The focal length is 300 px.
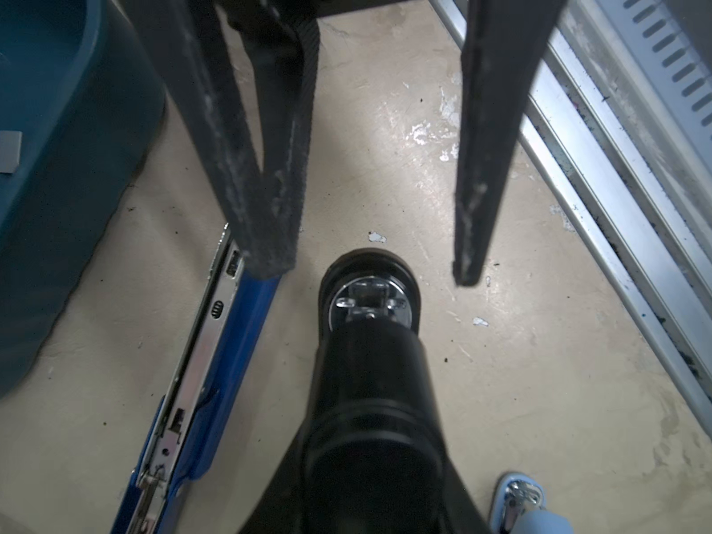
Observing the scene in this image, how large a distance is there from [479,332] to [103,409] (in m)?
0.229

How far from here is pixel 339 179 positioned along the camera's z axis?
0.614ft

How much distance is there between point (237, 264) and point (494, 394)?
0.549ft

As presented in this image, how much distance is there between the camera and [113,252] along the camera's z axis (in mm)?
186

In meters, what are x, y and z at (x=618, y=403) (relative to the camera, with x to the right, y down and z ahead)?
(0.164, 0.080, 0.185)

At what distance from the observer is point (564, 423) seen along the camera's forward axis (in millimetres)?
184

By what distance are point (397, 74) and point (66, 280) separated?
0.740 feet

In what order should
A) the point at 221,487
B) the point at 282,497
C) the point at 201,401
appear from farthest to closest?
the point at 221,487, the point at 201,401, the point at 282,497

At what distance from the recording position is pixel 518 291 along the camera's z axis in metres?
0.186

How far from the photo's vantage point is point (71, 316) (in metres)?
0.185

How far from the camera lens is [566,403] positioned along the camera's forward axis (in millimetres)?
185

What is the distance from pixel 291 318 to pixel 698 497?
0.272m

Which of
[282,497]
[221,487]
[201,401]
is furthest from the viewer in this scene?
[221,487]

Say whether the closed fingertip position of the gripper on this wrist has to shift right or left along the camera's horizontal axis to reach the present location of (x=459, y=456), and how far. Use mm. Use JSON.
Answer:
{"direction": "right", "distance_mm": 61}

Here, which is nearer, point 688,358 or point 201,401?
point 201,401

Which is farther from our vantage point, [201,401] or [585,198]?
[585,198]

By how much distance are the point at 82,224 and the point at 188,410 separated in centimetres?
10.7

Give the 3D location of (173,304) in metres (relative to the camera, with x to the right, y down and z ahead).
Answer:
(-0.110, 0.021, 0.185)

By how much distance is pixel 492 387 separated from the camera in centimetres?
18.5

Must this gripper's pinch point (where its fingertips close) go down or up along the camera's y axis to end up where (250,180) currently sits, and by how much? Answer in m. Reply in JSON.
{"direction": "up", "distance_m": 0.065}

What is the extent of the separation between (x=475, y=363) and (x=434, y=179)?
111 mm

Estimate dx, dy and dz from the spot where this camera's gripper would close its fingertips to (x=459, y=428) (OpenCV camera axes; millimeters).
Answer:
(61, 44, 88)

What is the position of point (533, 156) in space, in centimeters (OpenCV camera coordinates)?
(11.7, -6.8, 19.0)

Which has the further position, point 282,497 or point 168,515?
point 168,515

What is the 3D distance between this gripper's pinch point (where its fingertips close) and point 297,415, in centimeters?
10.1

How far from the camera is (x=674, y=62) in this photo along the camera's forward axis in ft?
0.618

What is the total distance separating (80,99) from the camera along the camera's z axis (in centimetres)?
12.7
